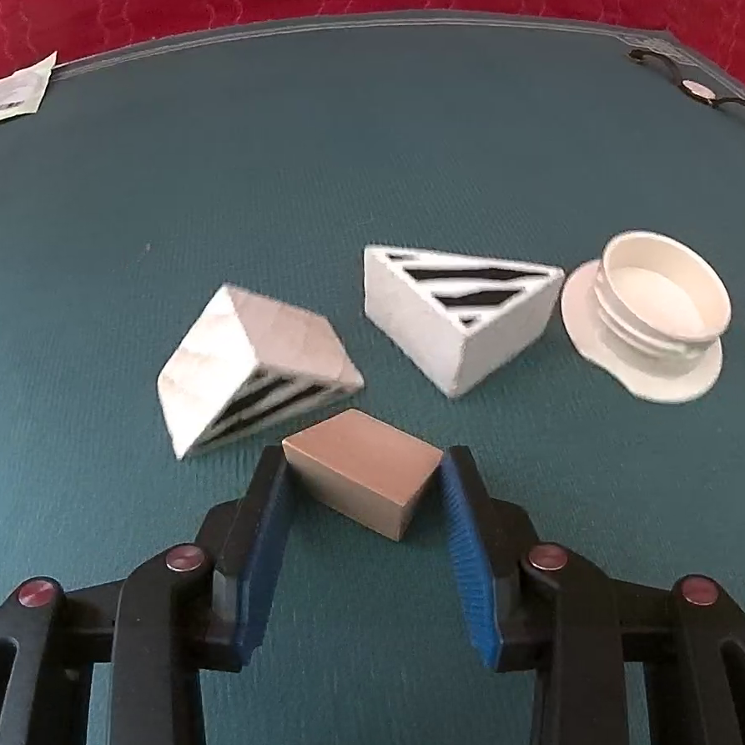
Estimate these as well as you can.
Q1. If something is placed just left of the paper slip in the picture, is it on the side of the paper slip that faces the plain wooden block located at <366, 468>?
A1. no

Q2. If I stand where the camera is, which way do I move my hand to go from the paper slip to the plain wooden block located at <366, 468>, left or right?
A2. right

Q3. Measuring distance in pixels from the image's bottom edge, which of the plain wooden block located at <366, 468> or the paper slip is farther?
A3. the paper slip

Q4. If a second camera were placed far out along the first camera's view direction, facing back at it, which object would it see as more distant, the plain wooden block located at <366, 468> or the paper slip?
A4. the plain wooden block

